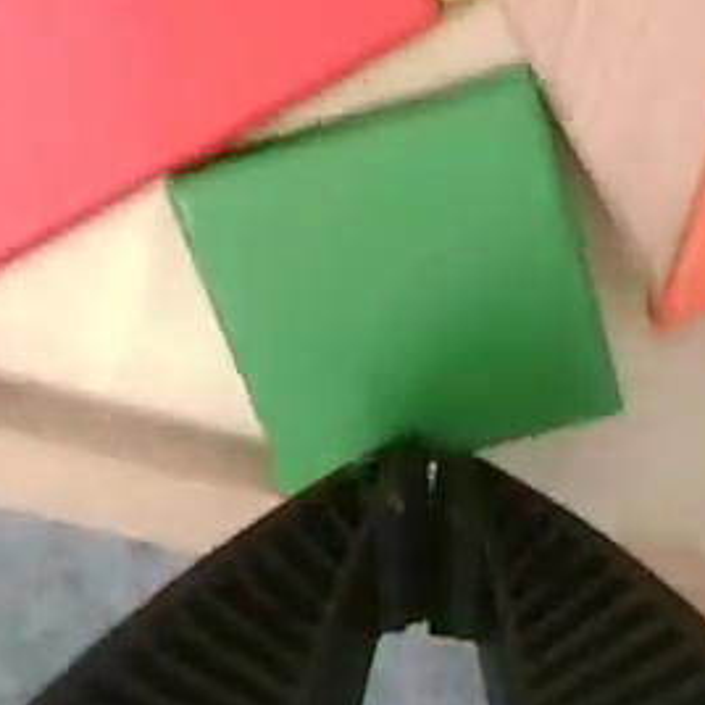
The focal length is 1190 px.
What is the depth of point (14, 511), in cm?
13.4
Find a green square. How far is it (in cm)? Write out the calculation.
Position in the image: (393, 264)
Edges: (233, 345), (578, 233)
Size in the image = sqrt((578 - 233)**2 + (345 - 233)**2) = 363 px
Actual size ~ 3.6 cm
Depth = focal length * actual size / size in the image = 1190 * 3.6 / 363 = 11.8 cm
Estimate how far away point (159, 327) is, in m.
0.12
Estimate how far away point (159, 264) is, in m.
0.12
